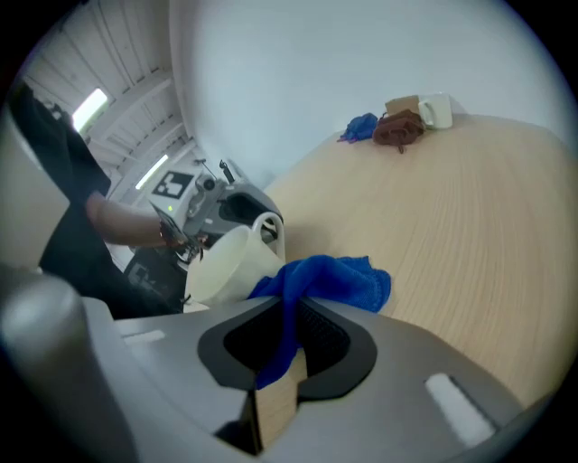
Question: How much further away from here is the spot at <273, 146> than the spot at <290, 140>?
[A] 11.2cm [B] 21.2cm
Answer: B

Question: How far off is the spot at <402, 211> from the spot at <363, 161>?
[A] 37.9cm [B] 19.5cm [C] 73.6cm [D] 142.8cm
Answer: B

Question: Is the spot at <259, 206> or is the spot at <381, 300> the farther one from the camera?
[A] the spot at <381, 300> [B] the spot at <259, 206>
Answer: B

